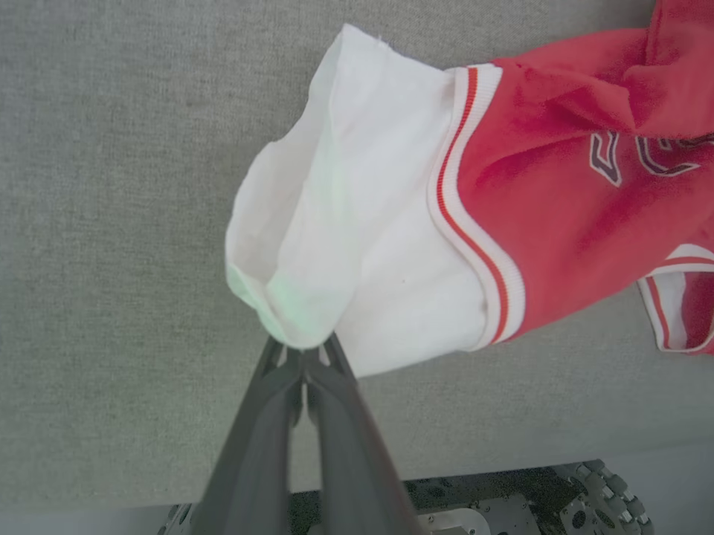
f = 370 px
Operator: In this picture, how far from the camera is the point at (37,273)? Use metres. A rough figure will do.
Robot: 0.13
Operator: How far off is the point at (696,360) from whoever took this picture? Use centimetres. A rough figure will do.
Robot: 25
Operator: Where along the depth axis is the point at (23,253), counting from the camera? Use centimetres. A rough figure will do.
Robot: 12
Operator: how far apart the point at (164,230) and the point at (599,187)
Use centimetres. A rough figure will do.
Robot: 21
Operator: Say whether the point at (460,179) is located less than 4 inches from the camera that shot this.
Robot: no
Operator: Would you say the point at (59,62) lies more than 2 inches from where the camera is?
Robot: yes
